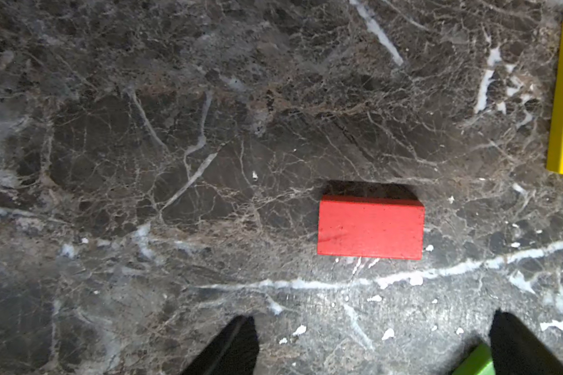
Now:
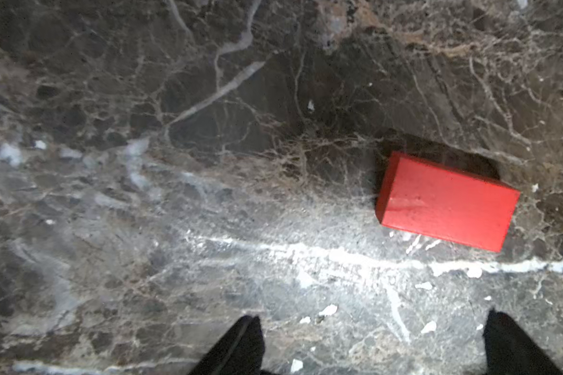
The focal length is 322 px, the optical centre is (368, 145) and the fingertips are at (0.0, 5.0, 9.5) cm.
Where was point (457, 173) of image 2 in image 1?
[369, 203]
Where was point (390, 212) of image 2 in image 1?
[321, 243]
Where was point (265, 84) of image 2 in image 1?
[220, 167]
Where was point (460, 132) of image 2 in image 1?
[373, 169]
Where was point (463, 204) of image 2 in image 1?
[379, 226]
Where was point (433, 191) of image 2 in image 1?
[351, 221]
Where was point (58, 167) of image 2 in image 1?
[96, 253]
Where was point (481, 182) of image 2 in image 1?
[389, 206]
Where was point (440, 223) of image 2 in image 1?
[364, 244]
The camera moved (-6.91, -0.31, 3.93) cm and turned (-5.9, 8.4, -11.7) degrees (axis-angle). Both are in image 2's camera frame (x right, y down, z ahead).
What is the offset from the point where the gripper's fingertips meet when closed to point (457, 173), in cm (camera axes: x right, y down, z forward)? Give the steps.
Match in image 1: (369, 203)
Lens distortion: small
Without the rotation = (369, 203) rotated by (5.9, -8.4, 11.7) degrees = (314, 164)
Disparity in x = 314 - 457 = -143 px
Pixels from centre = 314 - 368 = -54 px
Depth = (focal length × move right - pixels from centre × move ahead) / disparity = (322 × (-6.91) - (-54) × 3.93) / (-143) = (-2225.02 - (-212.22)) / (-143) = -2012.8 / (-143) = 14.1 cm
Right of the camera = (x - centre x) × depth / focal length = (457 - 368) × 14.1 / 322 = 3.9 cm
Down from the camera = (y - centre y) × depth / focal length = (173 - 145) × 14.1 / 322 = 1.2 cm
From the fingertips = (right, down, depth) - fingertips = (3.9, 1.2, 14.1) - (0.0, 5.0, 9.5) = (3.9, -3.8, 4.6) cm
Is that point where the fingertips would close? no
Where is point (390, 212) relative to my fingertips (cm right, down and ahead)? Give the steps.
Match in image 1: (321, 243)
Lens distortion: small
Without the rotation = (321, 243) rotated by (5.9, -8.4, 11.7) degrees = (257, 194)
Disparity in x = 257 - 390 = -133 px
Pixels from centre = 257 - 368 = -111 px
Depth = (focal length × move right - pixels from centre × move ahead) / disparity = (322 × (-6.91) - (-111) × 3.93) / (-133) = (-2225.02 - (-436.23)) / (-133) = -1788.79 / (-133) = 13.4 cm
Right of the camera ≈ 0.9 cm
Down from the camera ≈ 2.6 cm
From the fingertips = (right, down, depth) - fingertips = (0.9, 2.6, 13.4) - (0.0, 5.0, 9.5) = (0.9, -2.4, 3.9) cm
Is that point where the fingertips would close? no
